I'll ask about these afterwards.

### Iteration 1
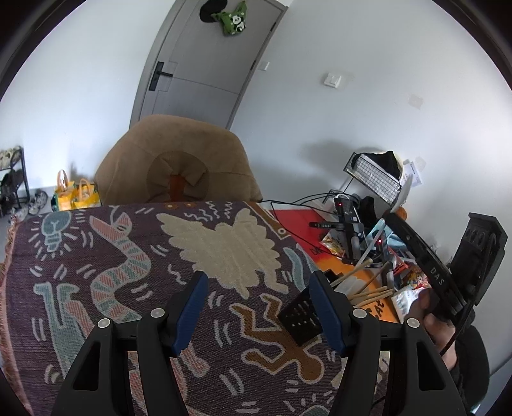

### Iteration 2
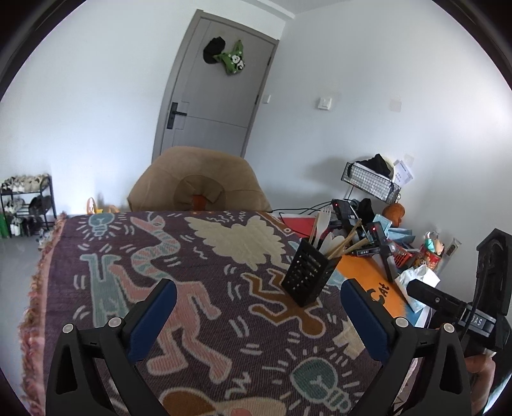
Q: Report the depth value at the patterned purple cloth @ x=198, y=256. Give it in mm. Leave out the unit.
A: 416
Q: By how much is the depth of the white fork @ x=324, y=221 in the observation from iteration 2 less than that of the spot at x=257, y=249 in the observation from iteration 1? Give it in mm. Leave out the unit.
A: 76
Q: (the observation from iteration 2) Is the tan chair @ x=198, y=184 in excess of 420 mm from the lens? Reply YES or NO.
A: YES
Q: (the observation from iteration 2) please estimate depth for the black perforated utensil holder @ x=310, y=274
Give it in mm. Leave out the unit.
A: 346
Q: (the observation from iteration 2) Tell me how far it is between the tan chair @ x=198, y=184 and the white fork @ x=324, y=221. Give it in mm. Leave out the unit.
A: 553
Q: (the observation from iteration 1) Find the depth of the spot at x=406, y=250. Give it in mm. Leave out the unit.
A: 631
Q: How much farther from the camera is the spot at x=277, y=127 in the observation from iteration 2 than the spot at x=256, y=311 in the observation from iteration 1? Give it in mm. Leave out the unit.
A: 1126
